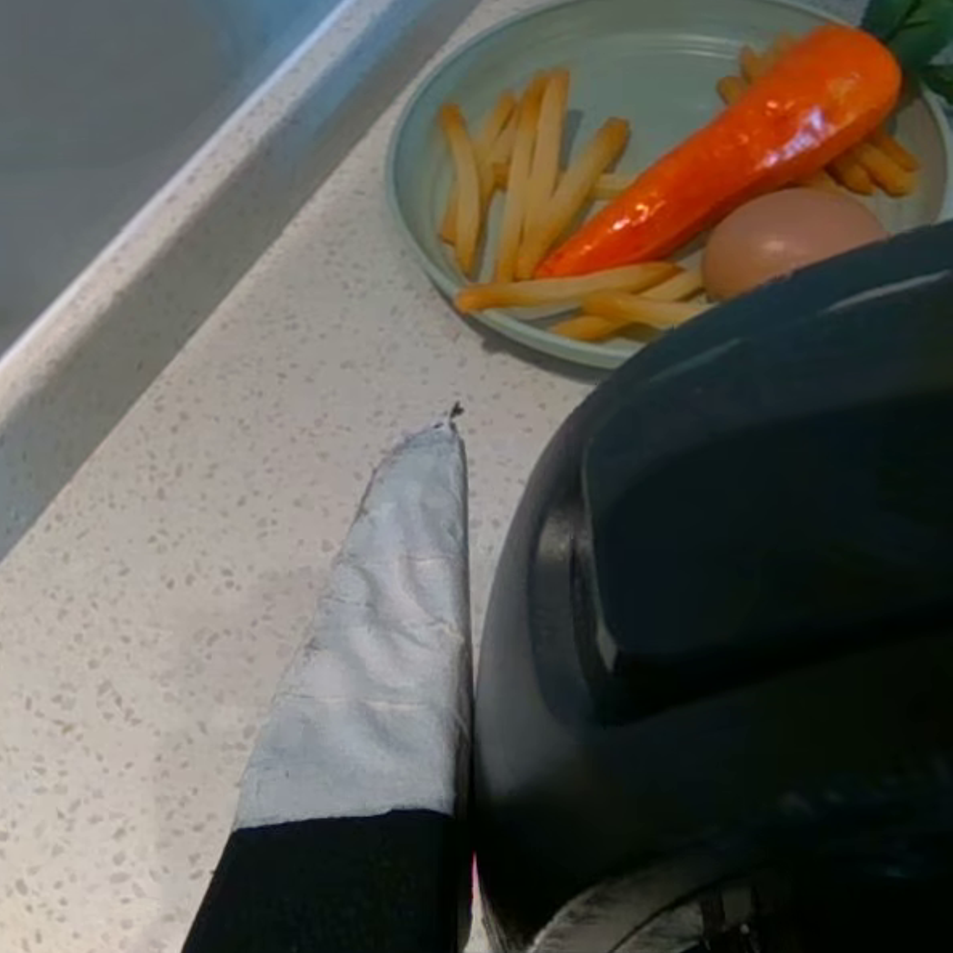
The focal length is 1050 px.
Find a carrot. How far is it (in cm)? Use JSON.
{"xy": [740, 146], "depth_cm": 35.7}
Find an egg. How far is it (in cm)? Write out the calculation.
Position in the image: (783, 235)
Edge pixels: (701, 265), (860, 202)
Size in the image = √((860 - 701)² + (265 - 202)²) = 171 px
Actual size ≈ 5.4 cm
Distance from the camera = focal length · actual size / size in the image = 1050 · 5.4 / 171 = 33.2 cm
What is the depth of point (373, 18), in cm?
41.8
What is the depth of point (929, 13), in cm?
36.4
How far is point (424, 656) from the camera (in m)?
0.099
